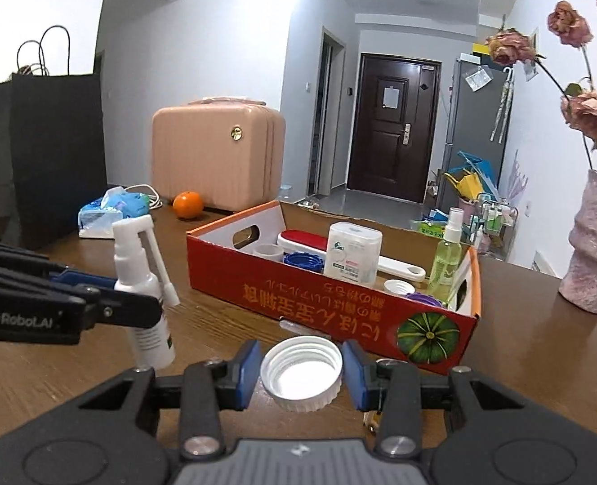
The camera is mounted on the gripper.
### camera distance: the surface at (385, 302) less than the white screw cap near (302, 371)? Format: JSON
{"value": false}

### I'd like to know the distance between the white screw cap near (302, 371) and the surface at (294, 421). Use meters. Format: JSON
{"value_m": 0.119}

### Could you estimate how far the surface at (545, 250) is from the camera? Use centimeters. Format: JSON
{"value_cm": 116.6}

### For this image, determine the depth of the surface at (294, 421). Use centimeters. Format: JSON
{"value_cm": 22.4}

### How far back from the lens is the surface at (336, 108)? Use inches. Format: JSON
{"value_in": 157.0}

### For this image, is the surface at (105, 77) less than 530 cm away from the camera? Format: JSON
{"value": true}

